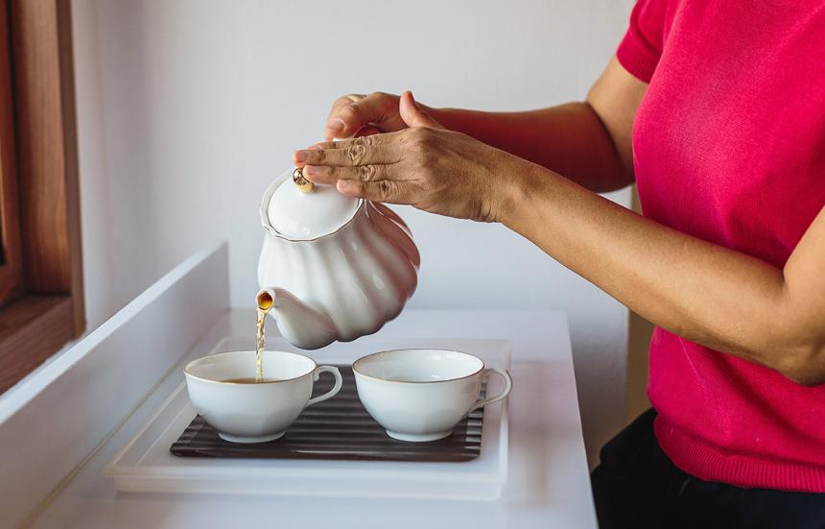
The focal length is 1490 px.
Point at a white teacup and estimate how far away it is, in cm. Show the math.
Pixel: (423, 390)
Endpoints: (358, 392), (511, 386)
Size in pixels = √((511 − 358)² + (392 − 386)²) = 153 px
Actual size ≈ 11.8 cm
Distance from the camera = focal length × actual size / size in pixels = 1490 × 11.8 / 153 = 114.9 cm
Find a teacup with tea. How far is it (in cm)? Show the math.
Pixel: (251, 393)
Endpoints: (190, 396), (341, 383)
Size in pixels = √((341 − 190)² + (396 − 383)²) = 152 px
Actual size ≈ 11.6 cm
Distance from the camera = focal length × actual size / size in pixels = 1490 × 11.6 / 152 = 113.7 cm
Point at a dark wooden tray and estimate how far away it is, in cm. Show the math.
Pixel: (337, 435)
Endpoints: (173, 444), (481, 435)
Size in pixels = √((481 − 173)² + (444 − 435)²) = 308 px
Actual size ≈ 23.9 cm
Distance from the camera = focal length × actual size / size in pixels = 1490 × 23.9 / 308 = 115.6 cm
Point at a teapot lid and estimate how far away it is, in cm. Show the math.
Pixel: (304, 207)
Endpoints: (261, 204), (355, 211)
Size in pixels = √((355 − 261)² + (211 − 204)²) = 94 px
Actual size ≈ 7.2 cm
Distance from the camera = focal length × actual size / size in pixels = 1490 × 7.2 / 94 = 114.1 cm
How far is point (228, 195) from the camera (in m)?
1.694
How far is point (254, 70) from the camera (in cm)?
165.2
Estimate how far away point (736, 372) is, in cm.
120.6
